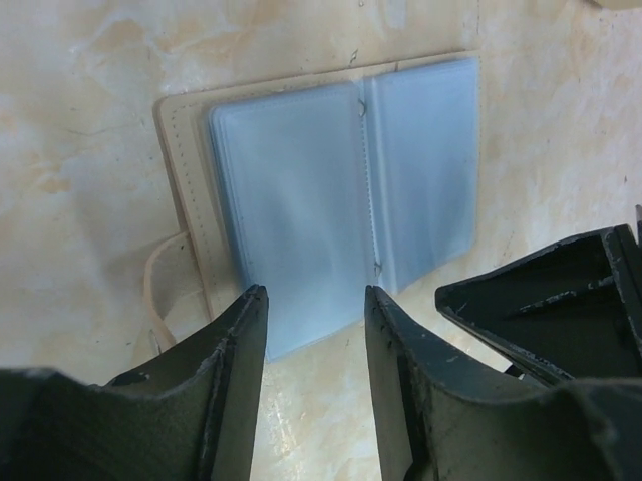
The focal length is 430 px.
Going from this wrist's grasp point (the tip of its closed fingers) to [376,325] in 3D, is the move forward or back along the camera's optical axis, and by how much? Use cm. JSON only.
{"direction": "back", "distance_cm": 3.1}

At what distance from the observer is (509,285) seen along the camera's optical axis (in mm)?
199

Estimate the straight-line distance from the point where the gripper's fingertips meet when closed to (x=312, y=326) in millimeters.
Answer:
39

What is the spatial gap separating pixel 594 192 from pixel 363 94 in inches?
10.50

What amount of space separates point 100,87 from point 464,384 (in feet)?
0.386

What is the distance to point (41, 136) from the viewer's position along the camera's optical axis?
0.112 meters

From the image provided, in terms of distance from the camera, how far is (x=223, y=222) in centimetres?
15.0

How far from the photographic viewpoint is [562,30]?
264 mm

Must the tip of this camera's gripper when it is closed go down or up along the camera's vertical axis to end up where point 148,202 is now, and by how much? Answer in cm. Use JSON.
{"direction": "up", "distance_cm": 3.1}

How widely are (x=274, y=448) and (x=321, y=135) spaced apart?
136 millimetres

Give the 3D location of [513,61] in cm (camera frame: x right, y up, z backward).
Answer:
(10.6, 9.9, -23.8)

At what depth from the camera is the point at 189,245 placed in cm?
14.5

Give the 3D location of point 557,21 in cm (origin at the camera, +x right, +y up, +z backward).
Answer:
(14.1, 13.1, -25.7)

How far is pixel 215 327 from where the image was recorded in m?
0.103

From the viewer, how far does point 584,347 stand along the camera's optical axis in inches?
6.59

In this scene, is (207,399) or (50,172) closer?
(207,399)

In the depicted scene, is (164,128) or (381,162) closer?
(164,128)

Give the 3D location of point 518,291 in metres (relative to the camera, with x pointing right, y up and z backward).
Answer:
(0.088, -0.023, -0.194)

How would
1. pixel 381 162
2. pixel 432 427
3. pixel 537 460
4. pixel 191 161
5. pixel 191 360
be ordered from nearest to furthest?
pixel 537 460 < pixel 432 427 < pixel 191 360 < pixel 191 161 < pixel 381 162

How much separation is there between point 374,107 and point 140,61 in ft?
0.305

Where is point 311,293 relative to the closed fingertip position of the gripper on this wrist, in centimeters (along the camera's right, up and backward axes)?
(-0.2, -0.2, -3.0)

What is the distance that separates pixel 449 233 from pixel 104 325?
17.3 cm

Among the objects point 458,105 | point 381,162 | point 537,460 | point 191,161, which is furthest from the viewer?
point 458,105

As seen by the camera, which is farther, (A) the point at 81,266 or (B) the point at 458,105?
(B) the point at 458,105

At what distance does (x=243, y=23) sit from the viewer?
140mm

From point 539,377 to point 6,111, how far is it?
7.98 inches

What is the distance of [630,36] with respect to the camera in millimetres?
327
